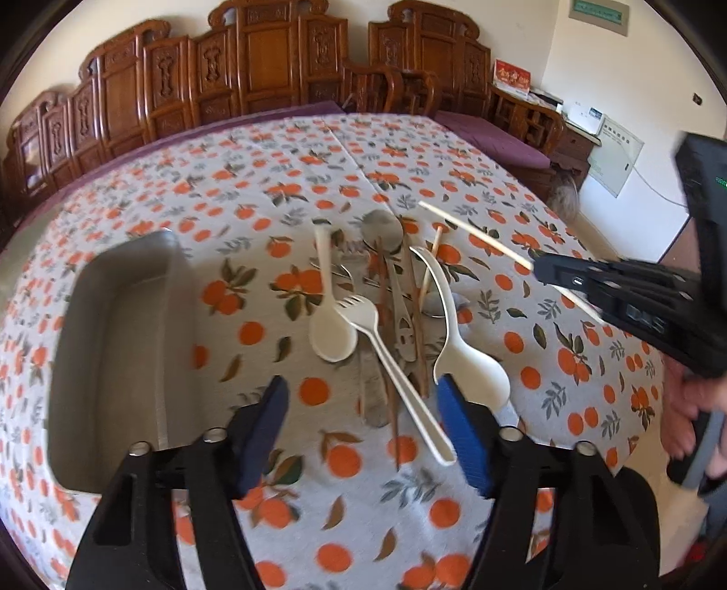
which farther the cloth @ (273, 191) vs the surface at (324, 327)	cloth @ (273, 191)
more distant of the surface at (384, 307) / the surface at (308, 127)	surface at (308, 127)
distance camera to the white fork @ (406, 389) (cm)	17
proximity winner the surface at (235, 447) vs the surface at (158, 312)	surface at (235, 447)
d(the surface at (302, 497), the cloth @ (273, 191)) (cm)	33
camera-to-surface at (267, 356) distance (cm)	19
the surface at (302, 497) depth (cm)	14
